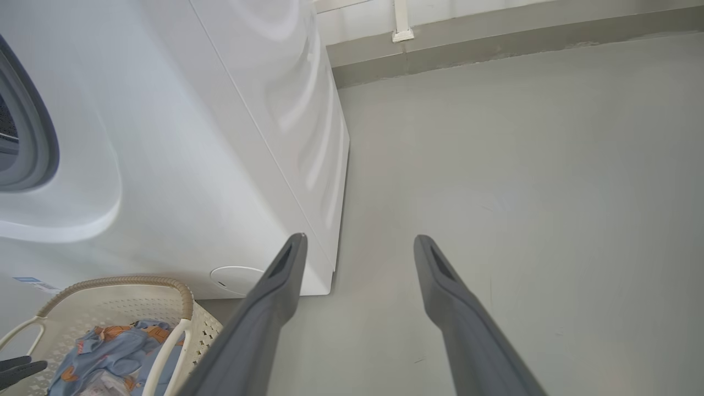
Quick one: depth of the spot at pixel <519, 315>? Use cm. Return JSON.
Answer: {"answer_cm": 32.6}
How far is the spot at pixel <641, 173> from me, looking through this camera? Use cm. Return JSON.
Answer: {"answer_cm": 41.3}
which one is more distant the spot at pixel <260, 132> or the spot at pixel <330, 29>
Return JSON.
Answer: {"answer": "spot at pixel <330, 29>"}
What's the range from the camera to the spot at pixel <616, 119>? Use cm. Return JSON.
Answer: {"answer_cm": 50.6}
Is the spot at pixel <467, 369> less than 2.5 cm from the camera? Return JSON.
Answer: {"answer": false}
